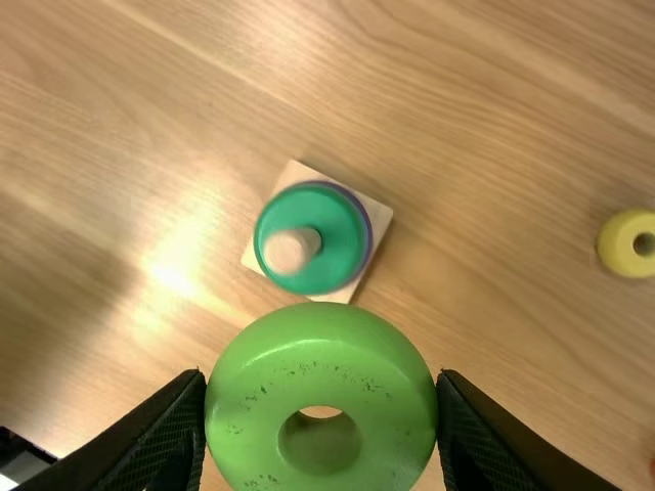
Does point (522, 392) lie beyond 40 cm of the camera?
No
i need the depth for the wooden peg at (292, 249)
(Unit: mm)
116 mm
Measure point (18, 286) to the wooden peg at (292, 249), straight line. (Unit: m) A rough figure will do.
0.31 m
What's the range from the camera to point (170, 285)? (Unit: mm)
310 mm
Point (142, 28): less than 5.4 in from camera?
No
